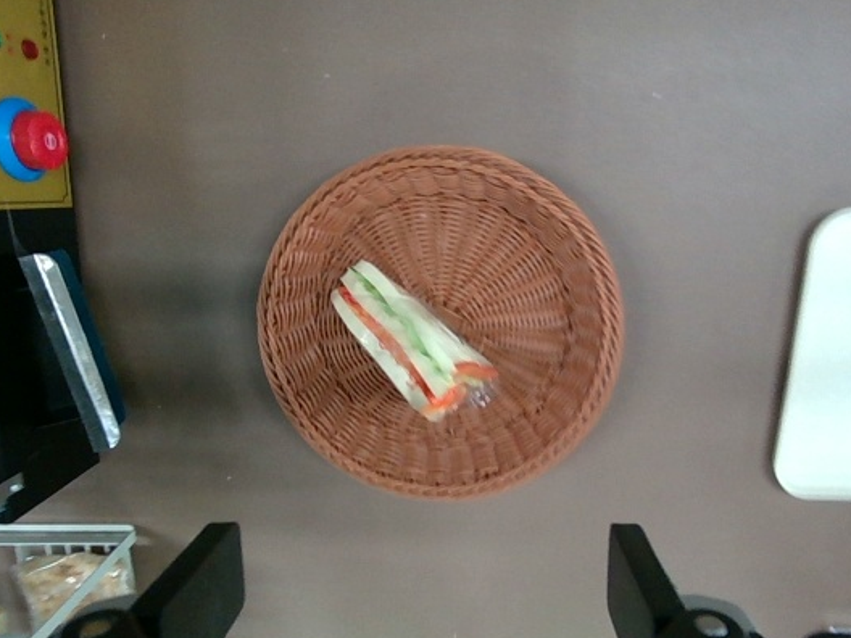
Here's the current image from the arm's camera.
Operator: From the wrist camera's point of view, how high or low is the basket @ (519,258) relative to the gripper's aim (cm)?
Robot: up by 5.3
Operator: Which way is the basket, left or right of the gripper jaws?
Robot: right
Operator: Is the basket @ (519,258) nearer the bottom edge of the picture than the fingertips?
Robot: no
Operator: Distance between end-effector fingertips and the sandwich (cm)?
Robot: 29.9
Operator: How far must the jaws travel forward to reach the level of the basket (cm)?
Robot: 37.2
